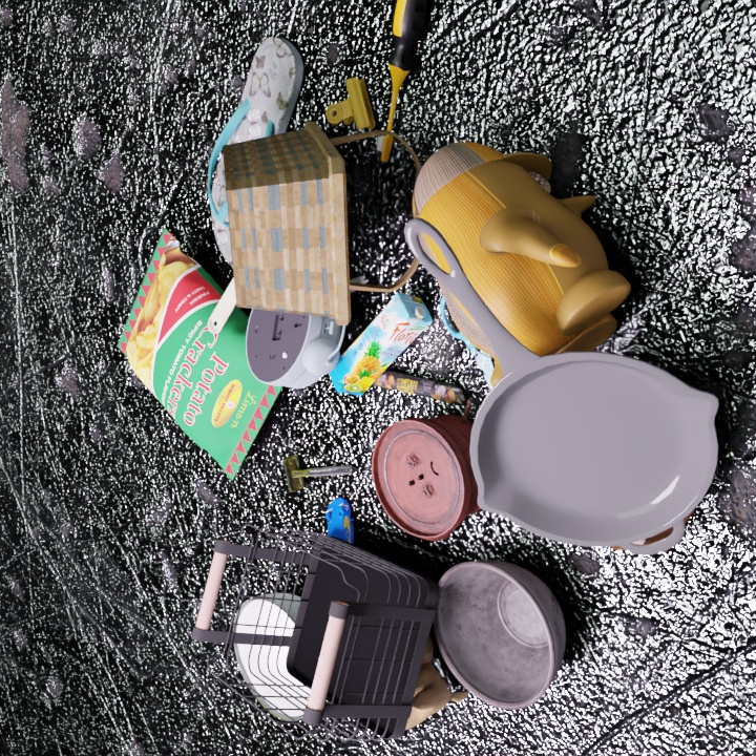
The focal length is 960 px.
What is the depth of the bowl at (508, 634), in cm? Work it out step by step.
Edge pixels: (499, 561), (499, 707)
Physical span ~ 14.2 cm
Apparent span = 707 - 561 = 146 px
Depth = focal length * physical span / apparent span = 960 * 14.2 / 146 = 93.4 cm
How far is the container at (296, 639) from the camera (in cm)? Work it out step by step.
Edge pixels: (200, 604), (423, 654)
Physical span ~ 23.1 cm
Apparent span = sqrt((423 - 200)**2 + (654 - 604)**2) = 229 px
Depth = focal length * physical span / apparent span = 960 * 23.1 / 229 = 96.8 cm
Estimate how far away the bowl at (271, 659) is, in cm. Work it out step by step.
Edge pixels: (266, 594), (279, 719)
Physical span ~ 15.3 cm
Apparent span = sqrt((279 - 266)**2 + (719 - 594)**2) = 126 px
Depth = focal length * physical span / apparent span = 960 * 15.3 / 126 = 116.6 cm
